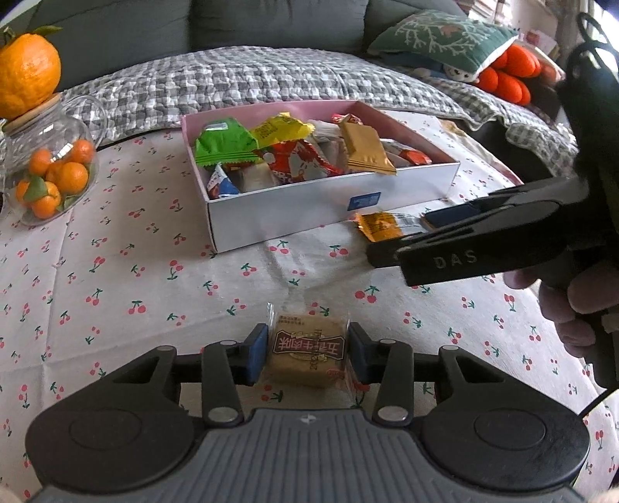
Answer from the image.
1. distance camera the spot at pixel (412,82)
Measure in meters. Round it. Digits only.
0.48
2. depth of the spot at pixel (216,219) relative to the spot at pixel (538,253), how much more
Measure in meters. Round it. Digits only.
0.09
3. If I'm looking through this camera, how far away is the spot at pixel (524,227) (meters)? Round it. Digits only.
0.09
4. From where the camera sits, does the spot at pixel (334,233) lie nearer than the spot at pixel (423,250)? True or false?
False.
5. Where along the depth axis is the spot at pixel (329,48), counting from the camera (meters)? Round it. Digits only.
0.72
